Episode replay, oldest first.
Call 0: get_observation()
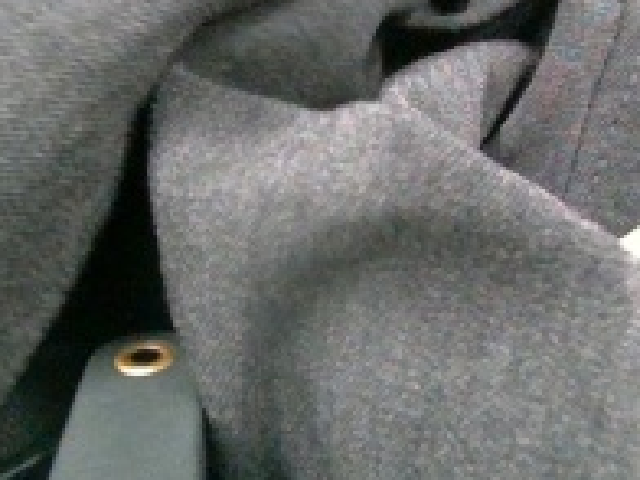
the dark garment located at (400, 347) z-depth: 0.067 m
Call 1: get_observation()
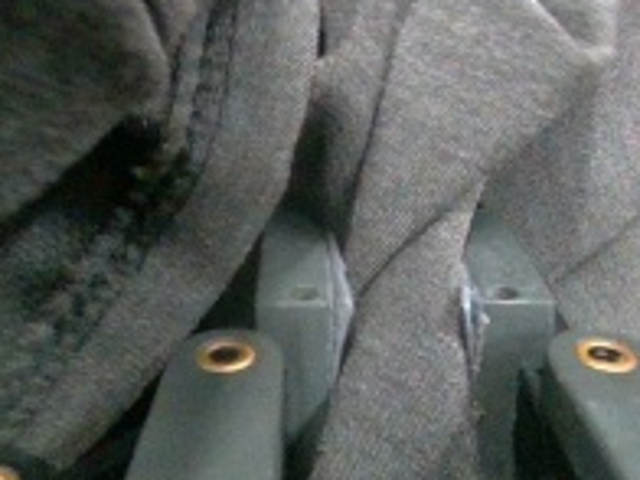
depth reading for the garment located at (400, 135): 0.089 m
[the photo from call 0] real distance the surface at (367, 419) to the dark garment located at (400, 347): 0.007 m
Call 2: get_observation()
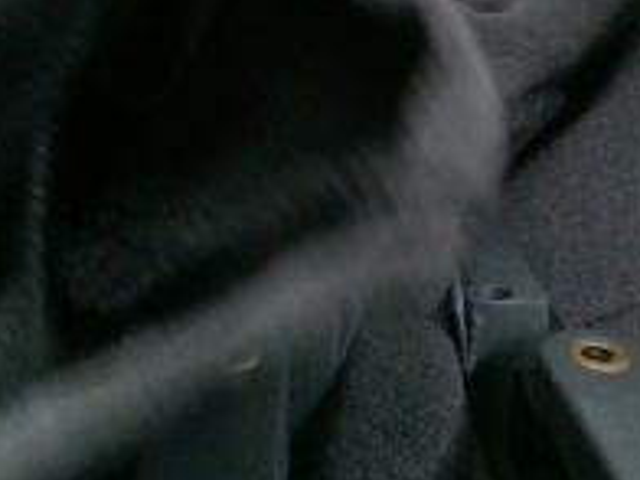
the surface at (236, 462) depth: 0.069 m
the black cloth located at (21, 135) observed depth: 0.087 m
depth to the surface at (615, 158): 0.153 m
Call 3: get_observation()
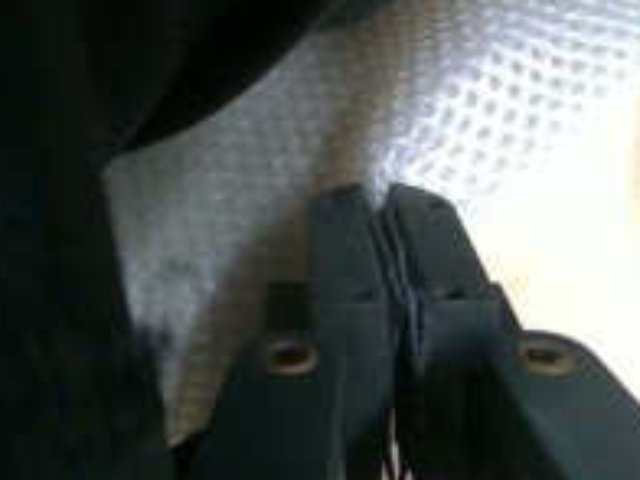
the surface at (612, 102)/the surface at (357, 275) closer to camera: the surface at (357, 275)
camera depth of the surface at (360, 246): 0.090 m
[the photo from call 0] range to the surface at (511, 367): 0.065 m
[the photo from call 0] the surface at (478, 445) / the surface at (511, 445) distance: 0.003 m
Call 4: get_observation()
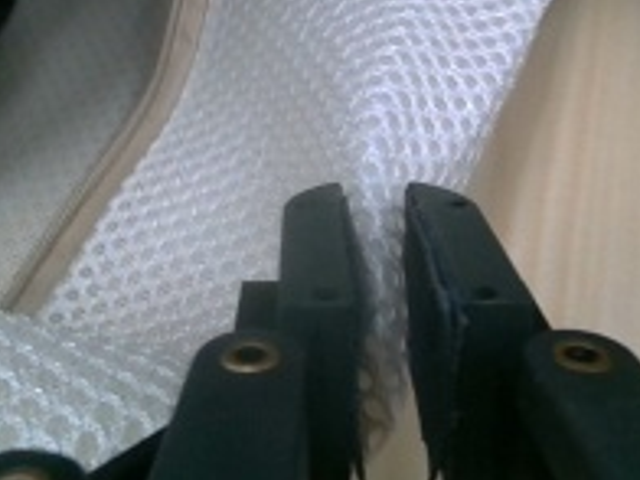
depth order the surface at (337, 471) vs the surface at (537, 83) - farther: the surface at (537, 83)
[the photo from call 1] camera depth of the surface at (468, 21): 0.088 m
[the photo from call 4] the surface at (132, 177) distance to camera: 0.134 m
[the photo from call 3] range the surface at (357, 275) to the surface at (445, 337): 0.013 m
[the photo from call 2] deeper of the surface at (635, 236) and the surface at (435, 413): the surface at (635, 236)
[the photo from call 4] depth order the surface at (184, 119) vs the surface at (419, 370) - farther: the surface at (184, 119)
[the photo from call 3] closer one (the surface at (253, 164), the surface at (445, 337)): the surface at (445, 337)
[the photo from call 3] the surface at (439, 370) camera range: 0.081 m
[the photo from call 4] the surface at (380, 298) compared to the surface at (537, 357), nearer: the surface at (537, 357)
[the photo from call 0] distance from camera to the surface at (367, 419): 0.067 m
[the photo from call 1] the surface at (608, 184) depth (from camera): 0.113 m
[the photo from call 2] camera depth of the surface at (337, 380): 0.094 m
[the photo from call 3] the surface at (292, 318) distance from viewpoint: 0.086 m
